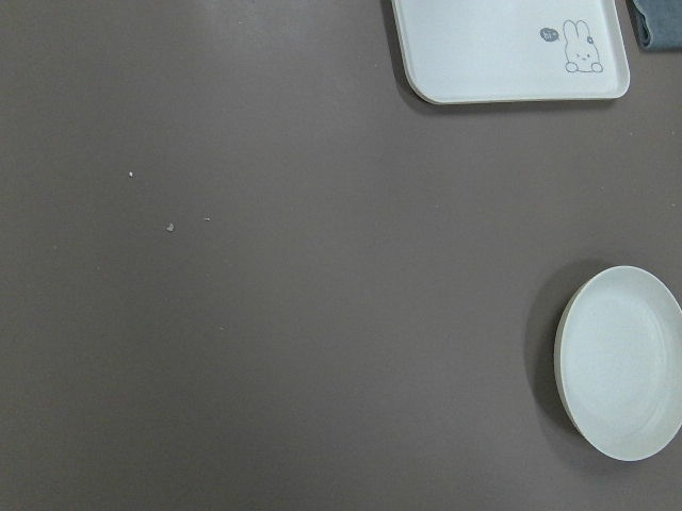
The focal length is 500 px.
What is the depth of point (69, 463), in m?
0.333
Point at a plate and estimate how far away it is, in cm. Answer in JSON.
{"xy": [619, 335], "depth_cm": 53.8}
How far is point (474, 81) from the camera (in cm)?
50.2
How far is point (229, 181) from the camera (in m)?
0.397
